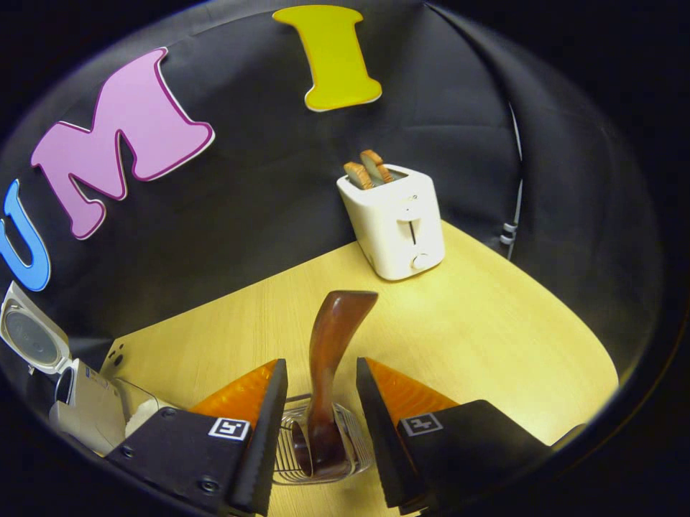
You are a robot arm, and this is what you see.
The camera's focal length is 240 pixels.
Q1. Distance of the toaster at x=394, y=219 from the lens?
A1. approximately 282 millimetres

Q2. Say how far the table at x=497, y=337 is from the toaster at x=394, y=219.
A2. approximately 212 millimetres

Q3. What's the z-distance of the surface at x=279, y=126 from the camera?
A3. approximately 294 millimetres

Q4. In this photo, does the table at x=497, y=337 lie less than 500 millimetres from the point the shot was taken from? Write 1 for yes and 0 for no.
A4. 1

